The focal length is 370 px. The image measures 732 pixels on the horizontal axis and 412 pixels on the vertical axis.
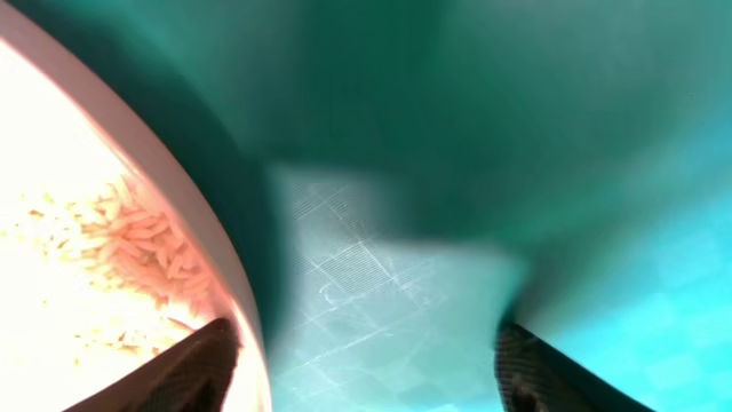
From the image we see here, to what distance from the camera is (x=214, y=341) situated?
83 millimetres

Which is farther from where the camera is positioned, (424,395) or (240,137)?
(424,395)

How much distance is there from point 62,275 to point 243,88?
0.059 meters

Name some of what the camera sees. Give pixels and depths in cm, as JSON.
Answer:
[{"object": "tray", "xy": [372, 366], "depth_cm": 11.0}]

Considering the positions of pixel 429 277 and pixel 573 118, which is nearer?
pixel 573 118

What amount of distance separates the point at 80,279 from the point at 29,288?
0.038ft

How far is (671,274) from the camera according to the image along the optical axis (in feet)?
0.287

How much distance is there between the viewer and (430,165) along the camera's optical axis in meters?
0.077

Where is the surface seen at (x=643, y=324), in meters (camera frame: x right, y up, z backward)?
(0.072, -0.031, -0.096)

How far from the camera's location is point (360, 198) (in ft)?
0.268

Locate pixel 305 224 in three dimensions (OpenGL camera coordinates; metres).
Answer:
(-0.014, -0.004, -0.086)

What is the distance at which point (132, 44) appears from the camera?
6.7 centimetres

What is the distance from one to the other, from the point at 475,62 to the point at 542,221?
1.51 inches

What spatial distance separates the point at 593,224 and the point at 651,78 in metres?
0.031

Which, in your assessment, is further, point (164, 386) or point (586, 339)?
point (586, 339)

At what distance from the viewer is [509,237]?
85mm

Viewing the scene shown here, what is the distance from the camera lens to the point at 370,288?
0.095 m

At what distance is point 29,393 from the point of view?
99mm
